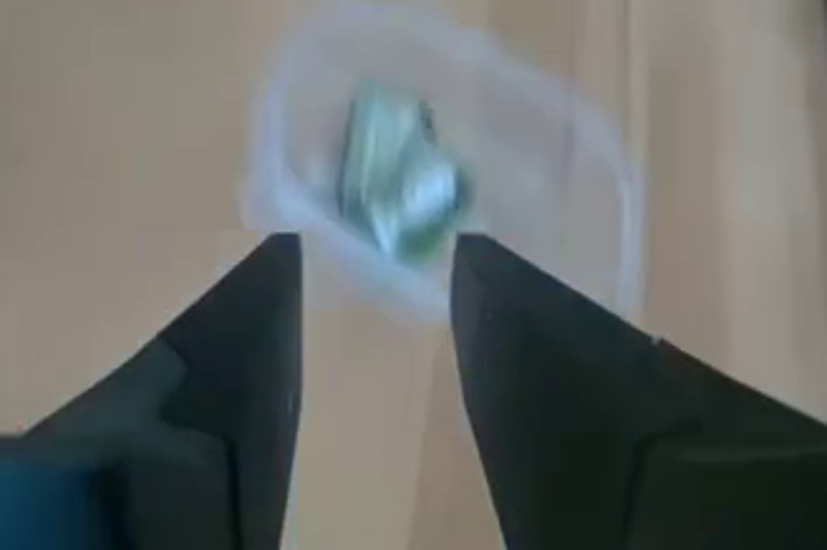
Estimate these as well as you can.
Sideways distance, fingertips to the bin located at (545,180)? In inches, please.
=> Right 3.7 in
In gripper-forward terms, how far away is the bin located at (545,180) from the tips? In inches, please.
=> Roughly 9.1 in
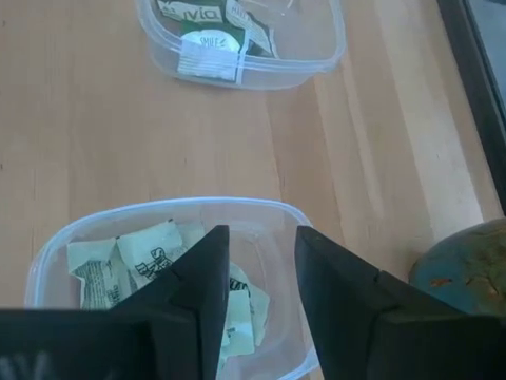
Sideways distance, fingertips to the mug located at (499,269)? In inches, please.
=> Right 5.5 in
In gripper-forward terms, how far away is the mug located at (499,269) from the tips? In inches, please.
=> Roughly 2.7 in
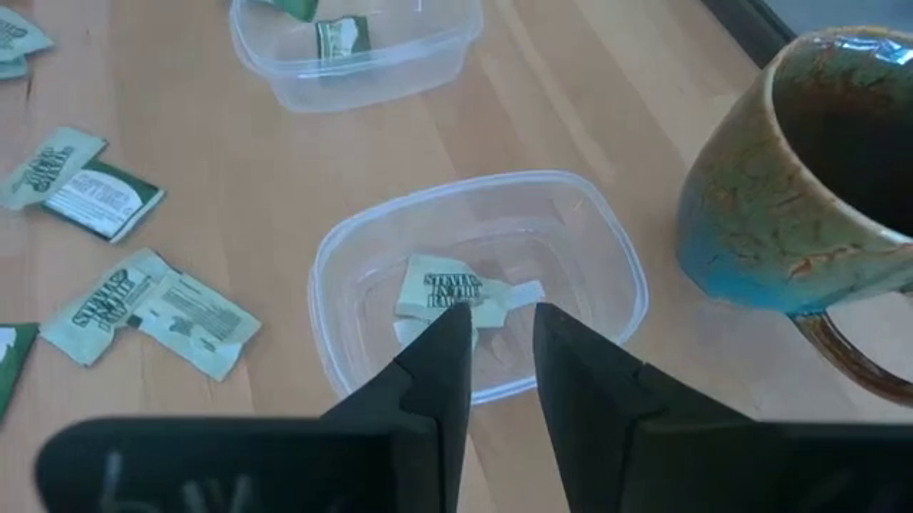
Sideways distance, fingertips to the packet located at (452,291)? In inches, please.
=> Left 0.5 in
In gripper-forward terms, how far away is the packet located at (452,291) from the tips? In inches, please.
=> Roughly 4.8 in
